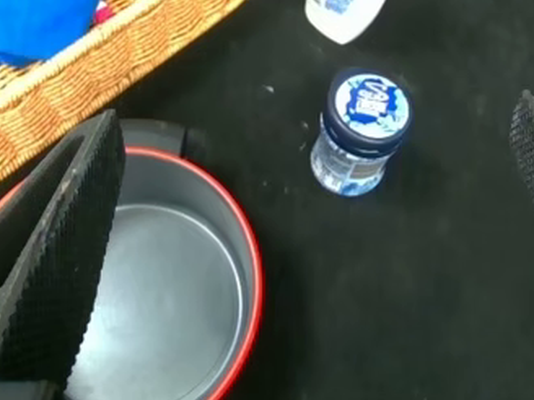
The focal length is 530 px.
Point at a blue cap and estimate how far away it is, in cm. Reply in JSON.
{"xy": [367, 117], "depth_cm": 28.0}
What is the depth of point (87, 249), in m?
0.101
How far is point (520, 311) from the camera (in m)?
0.317
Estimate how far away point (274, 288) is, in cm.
31.3
